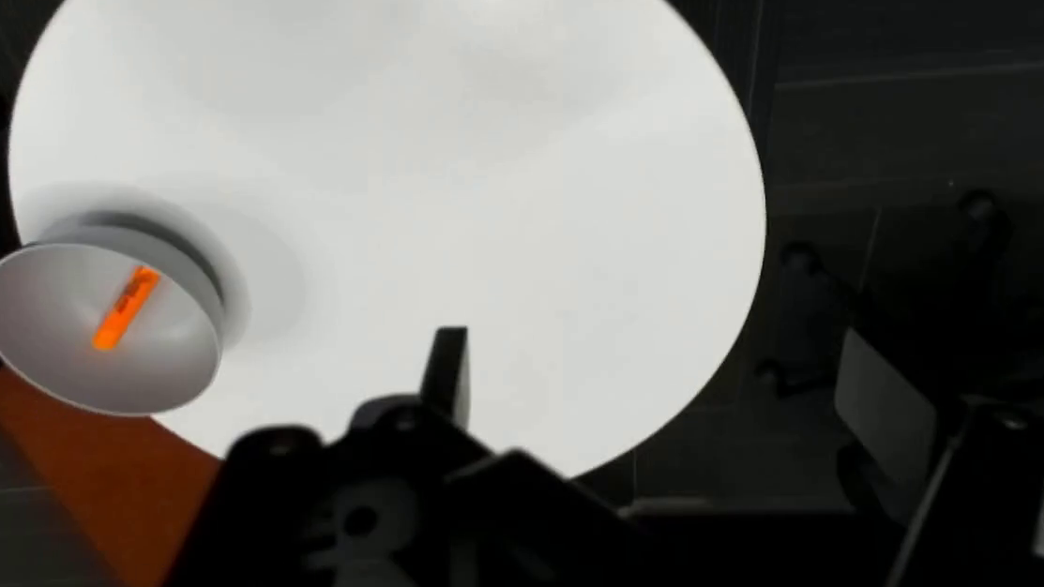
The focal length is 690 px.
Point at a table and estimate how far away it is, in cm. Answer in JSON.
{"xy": [434, 170], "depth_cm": 52.5}
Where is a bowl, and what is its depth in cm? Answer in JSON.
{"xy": [31, 310], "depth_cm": 54.9}
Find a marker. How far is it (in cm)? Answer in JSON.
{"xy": [126, 308], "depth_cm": 56.4}
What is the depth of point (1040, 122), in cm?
140.3
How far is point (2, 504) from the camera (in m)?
2.104
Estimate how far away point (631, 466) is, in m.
1.956
